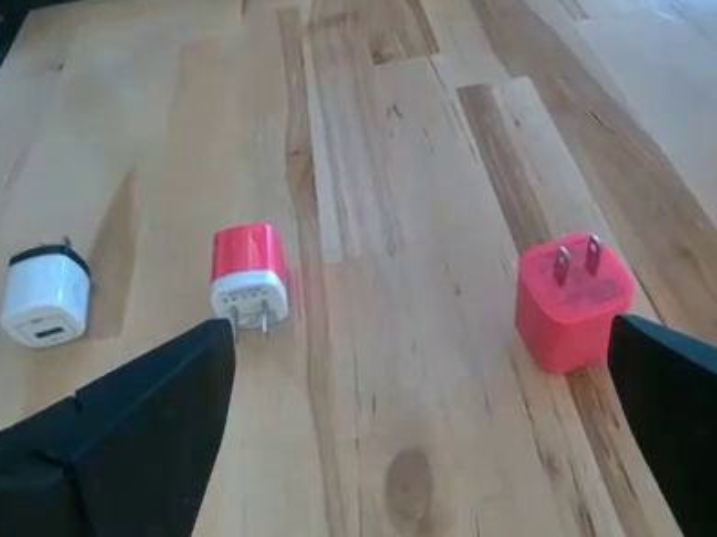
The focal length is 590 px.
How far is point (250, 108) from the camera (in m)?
0.364
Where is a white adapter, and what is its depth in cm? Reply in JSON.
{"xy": [48, 296], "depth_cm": 24.8}
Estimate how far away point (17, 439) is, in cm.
6.3
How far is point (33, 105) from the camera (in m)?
0.398
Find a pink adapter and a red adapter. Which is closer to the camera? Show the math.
Pink adapter: at (573, 304), depth ≈ 20.2 cm
Red adapter: at (247, 274), depth ≈ 23.9 cm
Depths: 20.2 < 23.9
Answer: pink adapter
